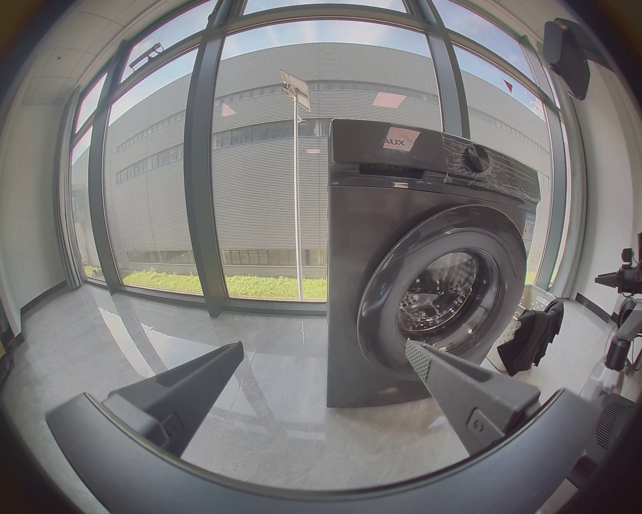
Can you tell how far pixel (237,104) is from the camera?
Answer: 0.756 metres from the camera.
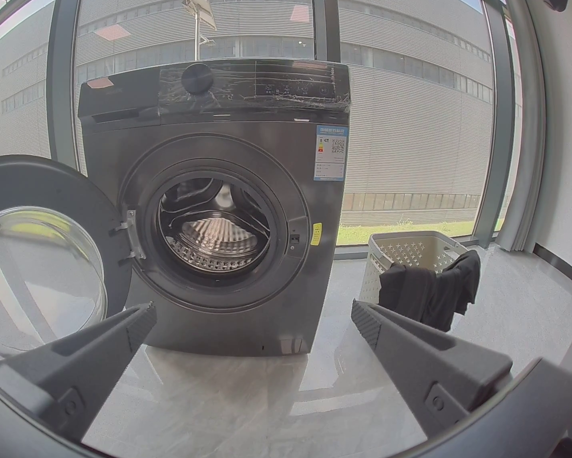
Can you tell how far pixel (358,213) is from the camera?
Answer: 1.240 metres from the camera.
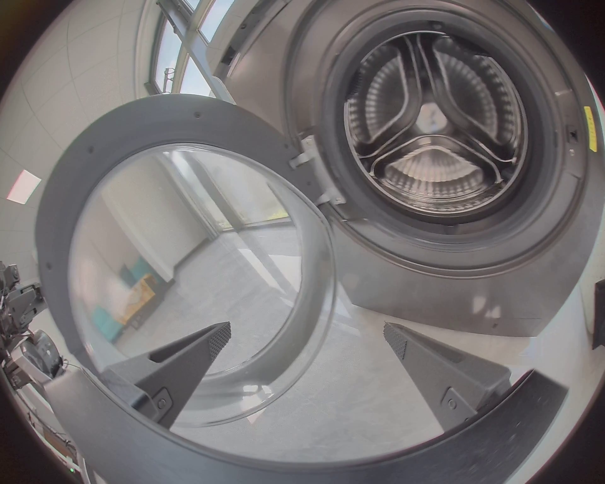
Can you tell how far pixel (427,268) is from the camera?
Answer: 0.257 metres from the camera.
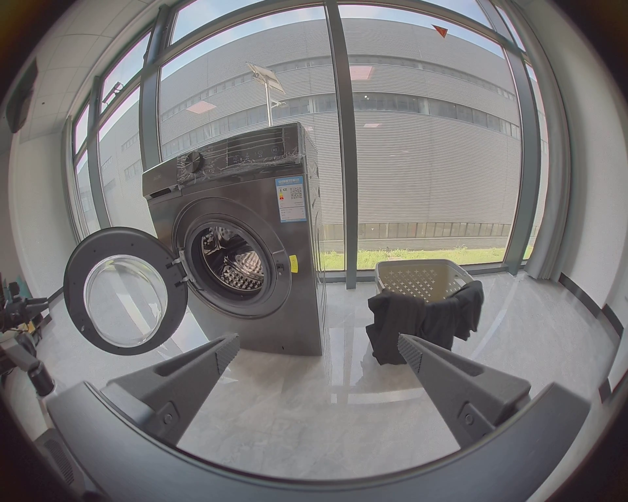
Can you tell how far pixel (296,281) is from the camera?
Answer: 0.502 metres from the camera.
